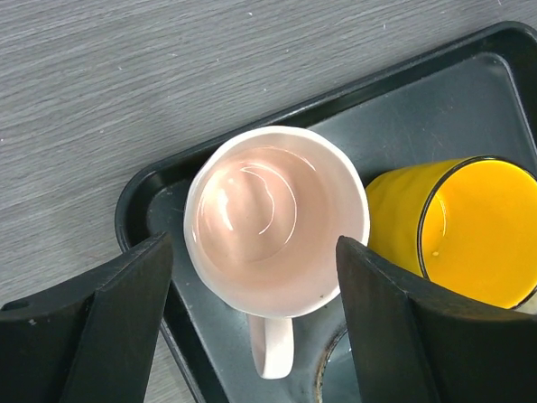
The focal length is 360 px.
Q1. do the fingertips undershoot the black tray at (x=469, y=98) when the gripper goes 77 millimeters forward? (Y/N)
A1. Y

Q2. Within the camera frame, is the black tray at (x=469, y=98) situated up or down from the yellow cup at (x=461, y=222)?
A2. up

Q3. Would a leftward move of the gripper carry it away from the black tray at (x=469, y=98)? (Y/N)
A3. Y

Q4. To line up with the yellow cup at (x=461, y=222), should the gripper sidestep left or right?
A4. right

